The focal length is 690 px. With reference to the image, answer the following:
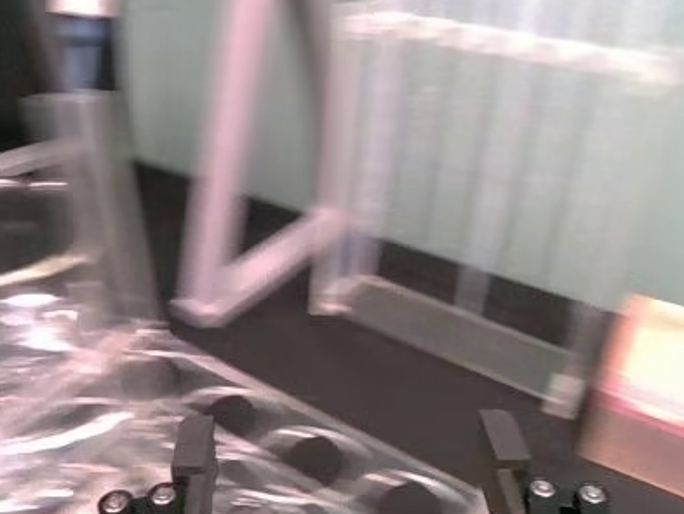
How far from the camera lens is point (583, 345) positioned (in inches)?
14.42

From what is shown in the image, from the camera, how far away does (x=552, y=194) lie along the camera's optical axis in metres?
0.770

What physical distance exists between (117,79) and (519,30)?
0.788 meters

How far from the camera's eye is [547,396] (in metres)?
0.382

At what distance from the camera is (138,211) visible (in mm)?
548

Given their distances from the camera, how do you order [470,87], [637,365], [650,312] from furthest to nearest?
[470,87] > [650,312] > [637,365]

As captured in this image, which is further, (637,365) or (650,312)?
(650,312)

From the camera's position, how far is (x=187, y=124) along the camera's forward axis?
976 millimetres

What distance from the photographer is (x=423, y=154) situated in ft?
2.702

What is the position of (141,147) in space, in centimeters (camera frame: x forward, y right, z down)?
(103.2, -30.9, -17.0)

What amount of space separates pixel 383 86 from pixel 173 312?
197mm

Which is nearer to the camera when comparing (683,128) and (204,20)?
(683,128)

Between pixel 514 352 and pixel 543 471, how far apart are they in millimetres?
85

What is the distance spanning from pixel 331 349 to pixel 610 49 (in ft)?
0.704

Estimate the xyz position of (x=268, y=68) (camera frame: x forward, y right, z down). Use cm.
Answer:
(87.9, -9.6, -24.6)

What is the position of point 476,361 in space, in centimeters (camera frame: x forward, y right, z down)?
(40.0, 7.6, 5.9)

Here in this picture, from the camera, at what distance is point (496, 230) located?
2.679 ft

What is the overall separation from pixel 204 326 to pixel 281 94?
1.760 ft

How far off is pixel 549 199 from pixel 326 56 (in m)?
0.423

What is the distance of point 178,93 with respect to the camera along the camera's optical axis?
957 millimetres

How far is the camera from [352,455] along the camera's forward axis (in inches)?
13.14

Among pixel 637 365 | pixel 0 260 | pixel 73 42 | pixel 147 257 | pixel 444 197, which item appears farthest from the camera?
pixel 444 197
